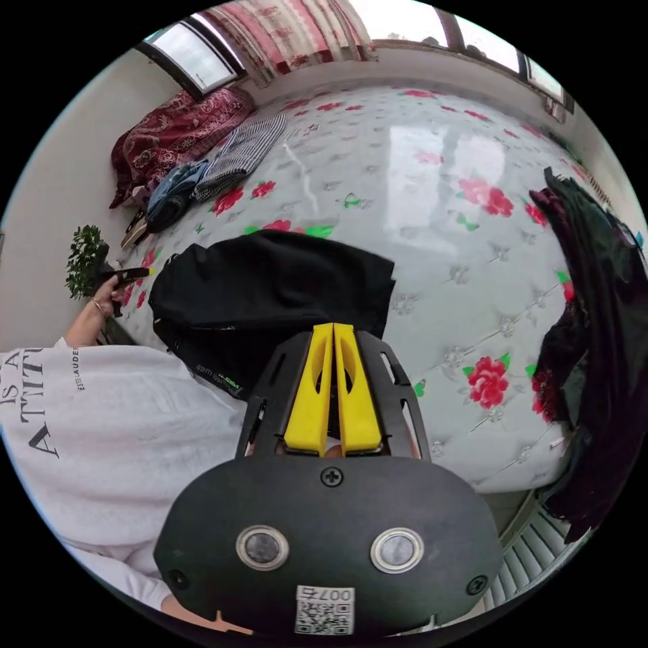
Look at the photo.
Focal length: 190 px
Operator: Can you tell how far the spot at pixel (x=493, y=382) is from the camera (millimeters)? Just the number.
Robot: 208
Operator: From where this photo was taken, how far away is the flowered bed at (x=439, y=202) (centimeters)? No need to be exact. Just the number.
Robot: 28
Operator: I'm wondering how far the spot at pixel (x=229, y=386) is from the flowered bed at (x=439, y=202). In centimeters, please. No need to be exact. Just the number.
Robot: 53
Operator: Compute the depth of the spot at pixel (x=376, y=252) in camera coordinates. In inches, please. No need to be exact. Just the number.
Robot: 11
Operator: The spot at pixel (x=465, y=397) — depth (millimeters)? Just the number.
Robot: 215
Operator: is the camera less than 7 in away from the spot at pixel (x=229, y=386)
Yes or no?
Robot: No.
